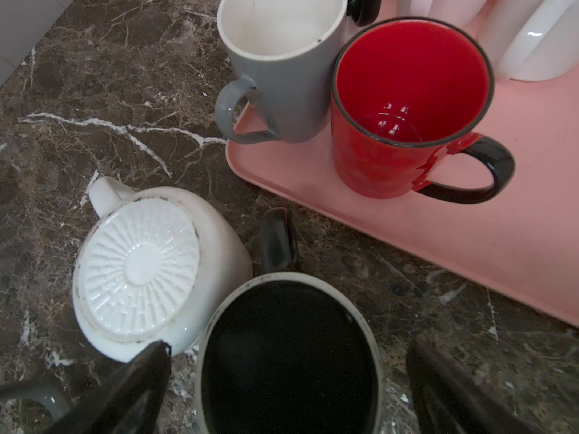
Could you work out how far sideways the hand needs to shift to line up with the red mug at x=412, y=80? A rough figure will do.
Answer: Right by 4 inches
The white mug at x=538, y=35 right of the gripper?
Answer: Yep
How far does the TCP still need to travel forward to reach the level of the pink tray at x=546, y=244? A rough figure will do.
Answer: Roughly 4 inches
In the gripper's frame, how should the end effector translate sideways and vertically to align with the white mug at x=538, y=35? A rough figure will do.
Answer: Right by 7 inches, up by 5 inches
